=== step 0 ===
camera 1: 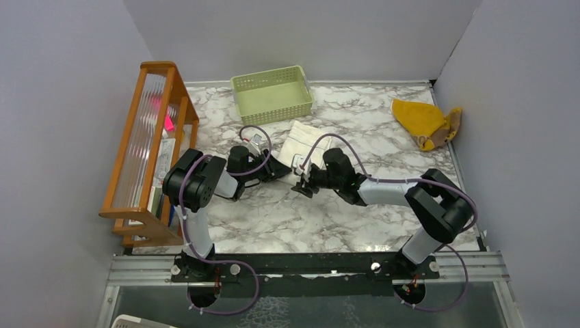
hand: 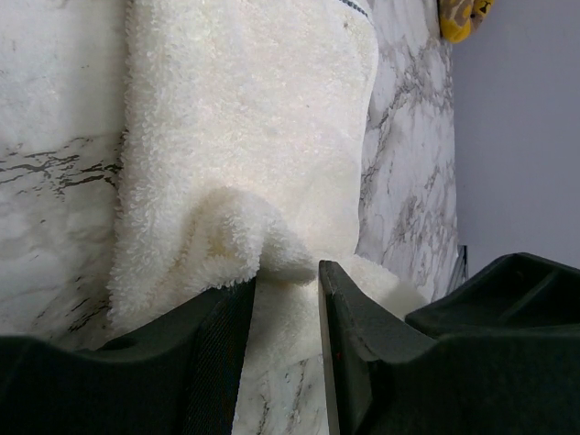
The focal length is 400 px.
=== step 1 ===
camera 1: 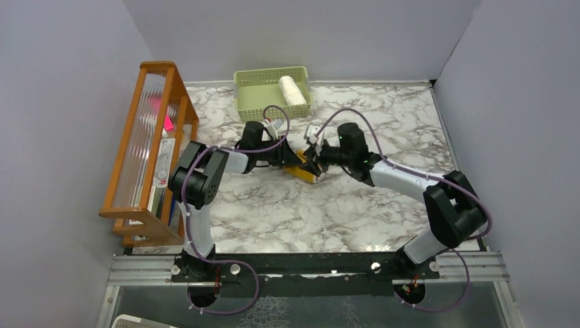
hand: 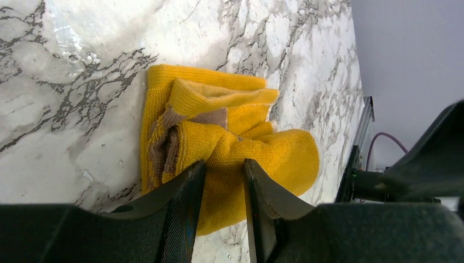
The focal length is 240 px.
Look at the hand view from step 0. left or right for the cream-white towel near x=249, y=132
Left
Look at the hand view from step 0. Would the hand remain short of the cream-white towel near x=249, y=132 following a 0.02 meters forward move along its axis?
Yes
